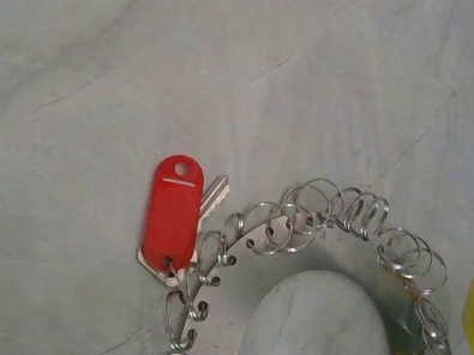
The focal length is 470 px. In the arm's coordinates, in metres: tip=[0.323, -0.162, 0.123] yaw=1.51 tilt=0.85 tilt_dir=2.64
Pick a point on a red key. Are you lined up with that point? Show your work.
Red key: pixel (173, 210)
Spot straight below the gripper: (109, 284)
Error right in the picture ≈ 0.024 m
Error up in the picture ≈ 0.030 m
Picture right, in the arm's axes = (cos(yaw), sin(yaw)) = (cos(1.51), sin(1.51)) = (0.061, 0.998)
Picture up, in the arm's axes = (-sin(yaw), cos(yaw)) = (-0.998, 0.061)
Move = error right × picture right + error up × picture up = 0.024 × (0.061, 0.998) + 0.030 × (-0.998, 0.061) = (-0.028, 0.026) m
Goal = tip + move = (0.323, -0.162) + (-0.028, 0.026) = (0.295, -0.136) m
Distance to move = √((-0.028)² + 0.026²) = 0.038 m
Lined up (within 0.02 m)? 0.038 ≥ 0.02, so no
